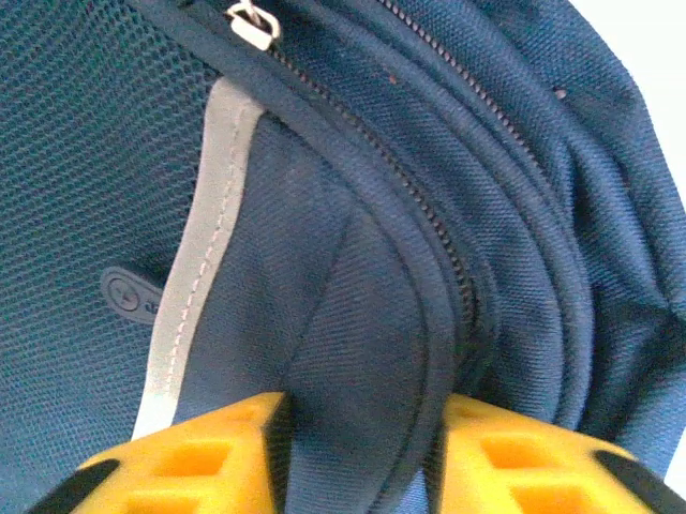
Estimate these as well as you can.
**depth from camera for the spot at 169,303
Use millimeters. Leave out the unit.**
102

**Now find how far the spot at 242,223 is from the spot at 312,151. Use millimeters. Leave out the unit.**
23

**What depth would a depth sensor at the camera report for the spot at 242,223? Use millimeters. Leave out the unit.**
90

**What's the range from the camera to the spot at 218,308? Use millimeters. Leave out the unit.**
100

**What distance is the spot at 558,401 from the camera at? Use millimeters. Leave out the unit.**
91

**What distance is the spot at 650,289 from the camera at? Use millimeters. Leave out the unit.**
90

**Depth reading at the spot at 343,372? Use millimeters. Leave out the unit.**
90

**Distance of the spot at 312,151 from camera < 100 millimeters? Yes or no?**
Yes

